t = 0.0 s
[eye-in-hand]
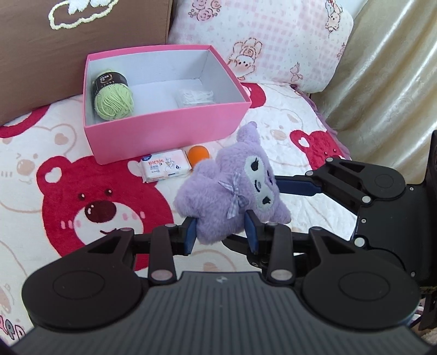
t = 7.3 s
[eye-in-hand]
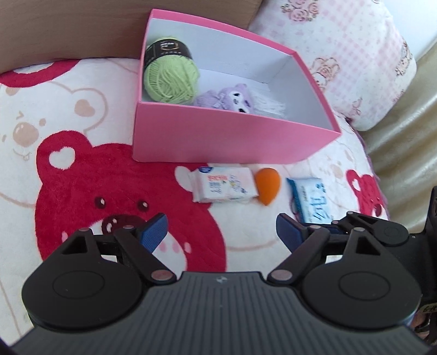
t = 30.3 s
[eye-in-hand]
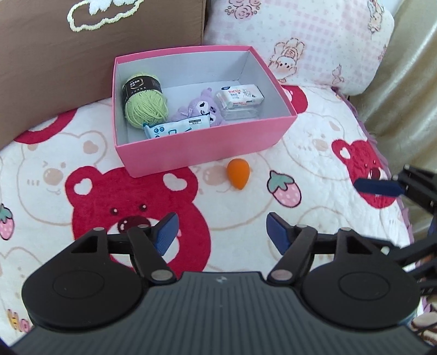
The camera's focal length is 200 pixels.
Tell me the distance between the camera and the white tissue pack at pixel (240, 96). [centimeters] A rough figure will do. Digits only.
38

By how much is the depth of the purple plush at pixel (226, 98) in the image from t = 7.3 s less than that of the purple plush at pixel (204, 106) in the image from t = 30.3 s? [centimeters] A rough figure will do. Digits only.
7

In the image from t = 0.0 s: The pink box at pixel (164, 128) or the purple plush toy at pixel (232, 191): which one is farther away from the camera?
pink box

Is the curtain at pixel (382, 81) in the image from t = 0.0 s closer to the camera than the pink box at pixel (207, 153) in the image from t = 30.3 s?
no

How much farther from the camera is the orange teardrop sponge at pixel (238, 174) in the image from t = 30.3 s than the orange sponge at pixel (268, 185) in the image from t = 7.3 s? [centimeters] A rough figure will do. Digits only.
7

